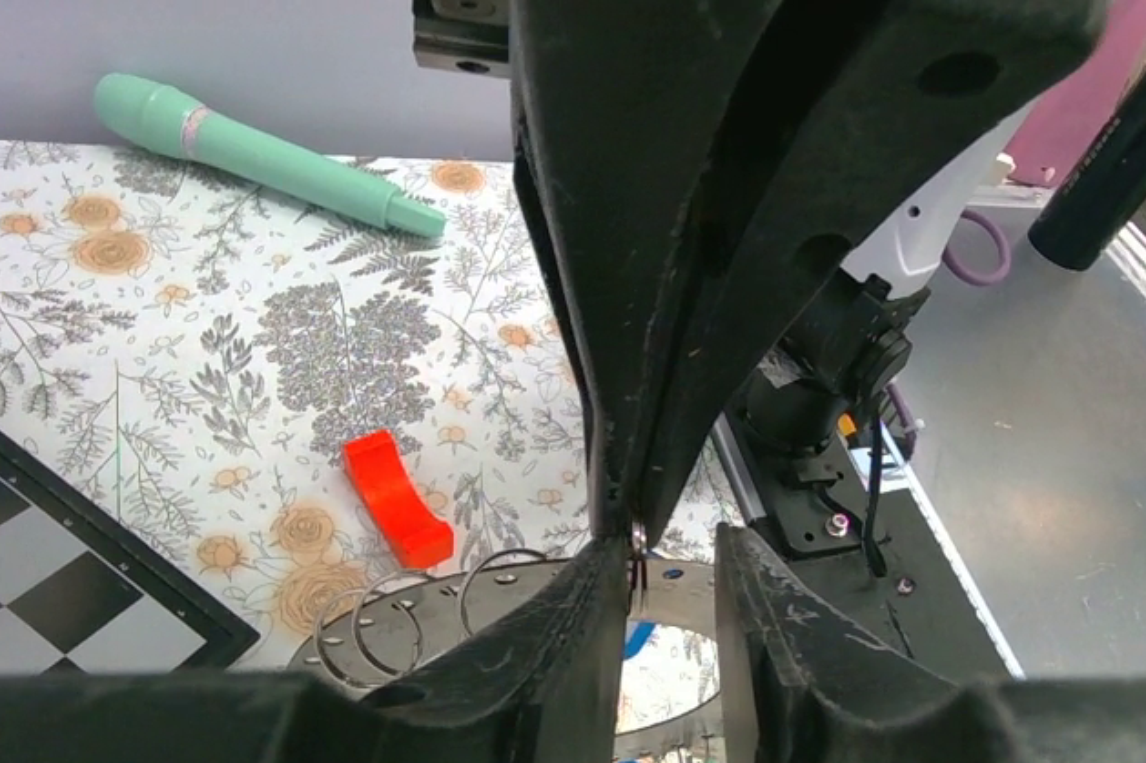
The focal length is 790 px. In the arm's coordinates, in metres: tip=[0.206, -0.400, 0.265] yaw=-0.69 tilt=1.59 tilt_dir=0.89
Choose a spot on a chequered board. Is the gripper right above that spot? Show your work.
Chequered board: pixel (40, 592)
Spot straight below the gripper: (668, 543)
Gap right in the picture: about -0.224 m
Gap up in the picture: about 0.083 m (measured in the arm's xy plane; from this camera angle, the point appears below the landing spot)
Picture right, in the arm's axes = (cos(yaw), sin(yaw)) = (cos(-0.69), sin(-0.69)) = (0.771, -0.637)
Picture up, in the arm's axes = (-sin(yaw), cos(yaw)) = (0.637, 0.771)
Move = gap right * picture right + gap up * picture up = -0.224 * (0.771, -0.637) + 0.083 * (0.637, 0.771) = (-0.120, 0.207) m
Goal = tip + move = (0.206, -0.400) + (-0.120, 0.207) = (0.086, -0.193) m
Length of the move = sqrt((-0.120)^2 + 0.207^2) = 0.239 m
Lined up (within 0.02 m)? 0.239 >= 0.02, so no
